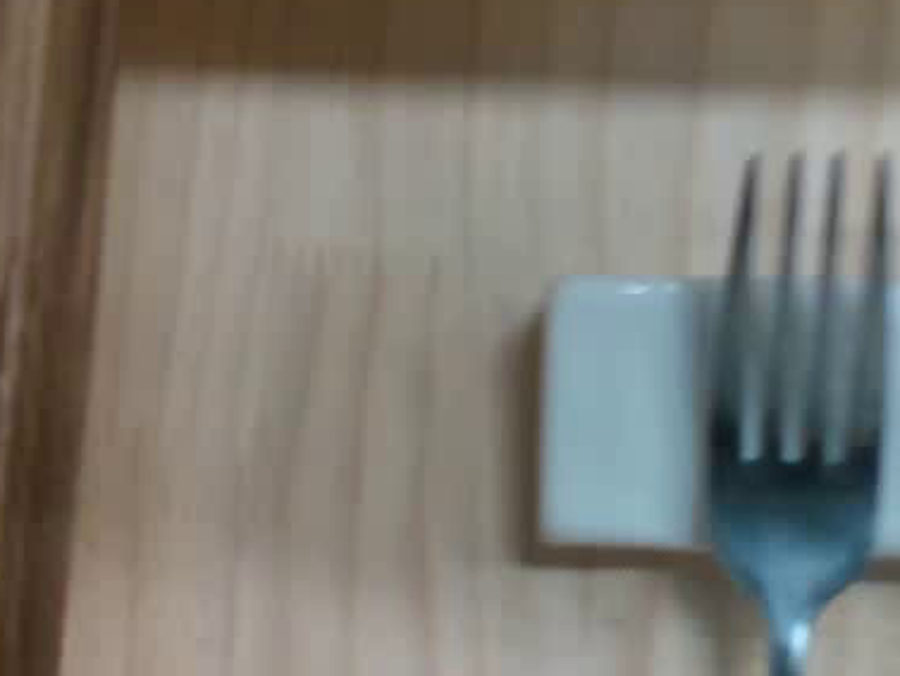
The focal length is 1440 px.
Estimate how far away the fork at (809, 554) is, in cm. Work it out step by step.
True span ≈ 2.4 cm
Edges: (716, 550), (868, 557)
Span in the image = √((868 - 716)² + (557 - 550)²) = 152 px
Distance from the camera = focal length × true span / span in the image = 1440 × 2.4 / 152 = 22.7 cm
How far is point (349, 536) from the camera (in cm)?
26.3
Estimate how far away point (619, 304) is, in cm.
24.3
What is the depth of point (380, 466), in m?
0.263
